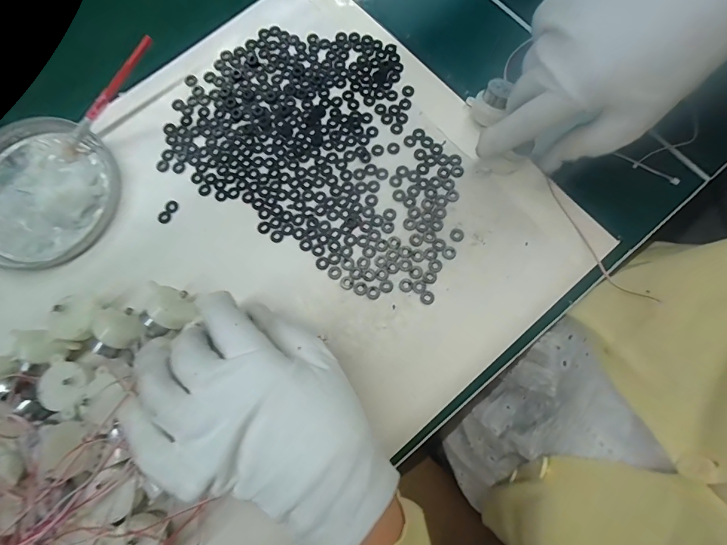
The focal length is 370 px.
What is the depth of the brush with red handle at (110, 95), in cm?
30.1
